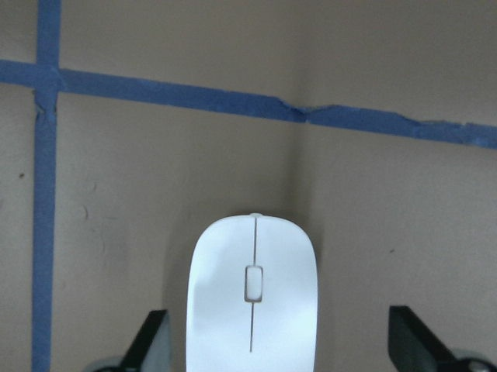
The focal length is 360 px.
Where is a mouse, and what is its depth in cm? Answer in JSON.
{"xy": [252, 297], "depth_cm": 16.1}
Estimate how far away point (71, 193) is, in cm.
16.9
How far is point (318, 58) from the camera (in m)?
0.156
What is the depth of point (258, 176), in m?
0.167
